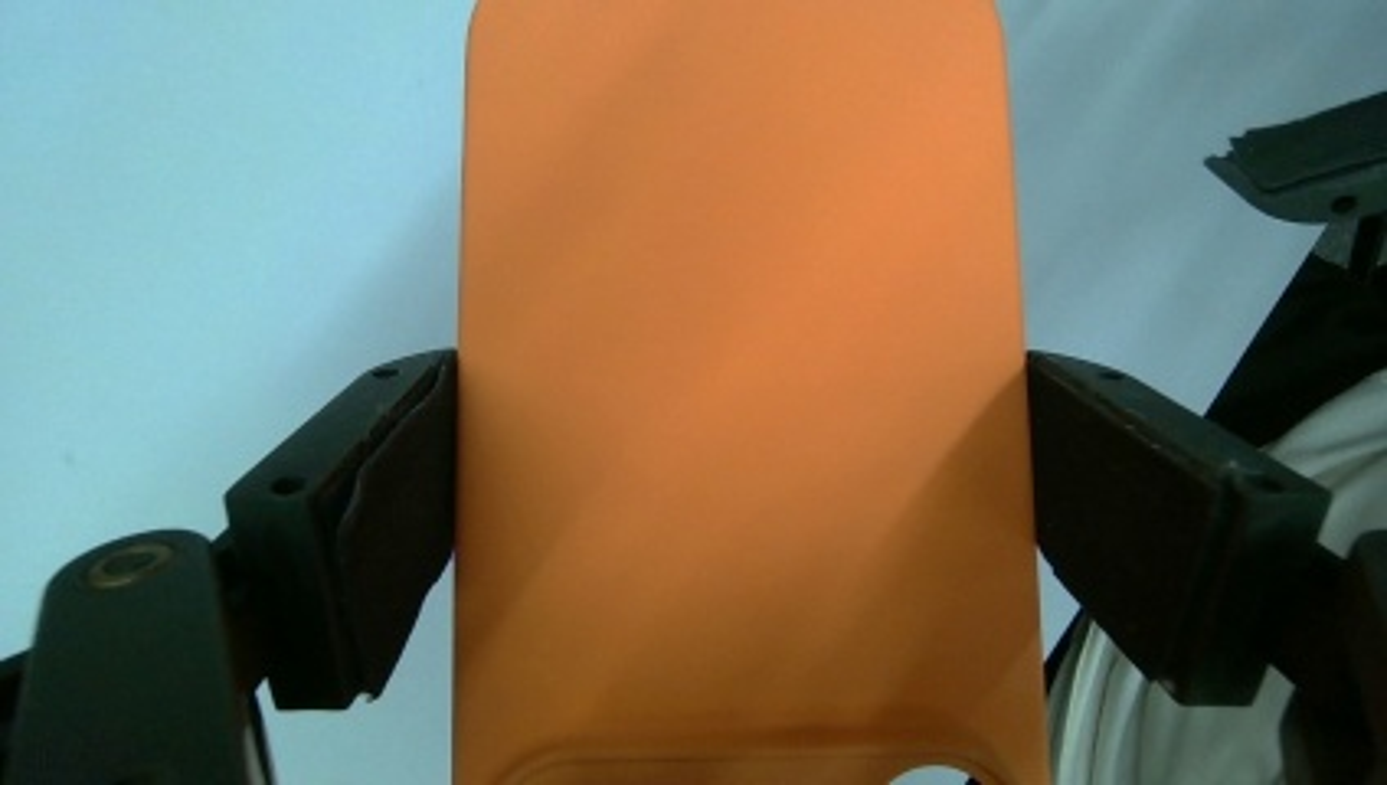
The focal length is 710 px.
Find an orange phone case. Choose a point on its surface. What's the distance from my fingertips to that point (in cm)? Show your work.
Where the fingertips would meet: at (756, 405), depth ≈ 11.2 cm
Orange phone case: at (747, 613), depth ≈ 8.3 cm
Ahead = object depth − fingertip depth = 8.3 − 11.2 = -2.9 cm
Right of the fingertips ≈ -0.4 cm
Down from the fingertips ≈ 2.4 cm
Distance = √(ahead² + right² + down²) = √((-2.9)² + (-0.4)² + 2.4²) = 3.8 cm
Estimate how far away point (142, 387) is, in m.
0.209
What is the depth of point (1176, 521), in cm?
6.6
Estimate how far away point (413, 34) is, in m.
0.222
